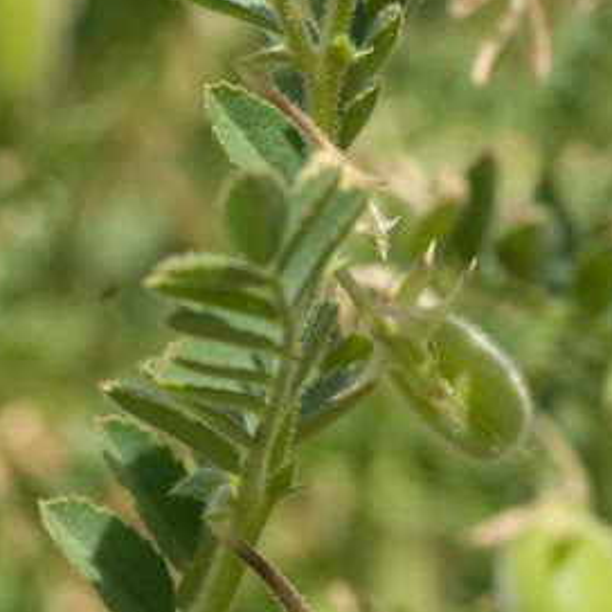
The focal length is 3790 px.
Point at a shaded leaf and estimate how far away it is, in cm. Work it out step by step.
Pixel: (151, 487)
Endpoints: (113, 417), (192, 559)
Apparent size = sqrt((192 - 113)^2 + (559 - 417)^2) = 162 px
Real size: about 1.4 cm
Distance from the camera = focal length * real size / apparent size = 3790 * 1.4 / 162 = 32.8 cm
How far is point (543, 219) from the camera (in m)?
0.411
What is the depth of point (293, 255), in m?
0.285
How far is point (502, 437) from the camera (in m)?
0.314
